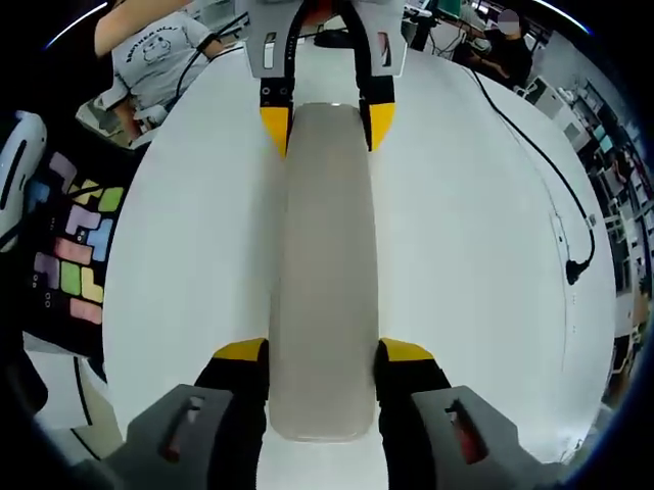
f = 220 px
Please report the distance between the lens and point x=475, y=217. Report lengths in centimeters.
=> Around 17.1 centimeters.
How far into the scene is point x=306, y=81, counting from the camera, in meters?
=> Around 0.233 meters.
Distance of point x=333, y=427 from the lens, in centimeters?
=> Around 7.7 centimeters.
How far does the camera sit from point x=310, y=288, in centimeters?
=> Around 10.1 centimeters.
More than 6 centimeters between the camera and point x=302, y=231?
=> Yes.
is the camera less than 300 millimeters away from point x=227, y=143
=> Yes.
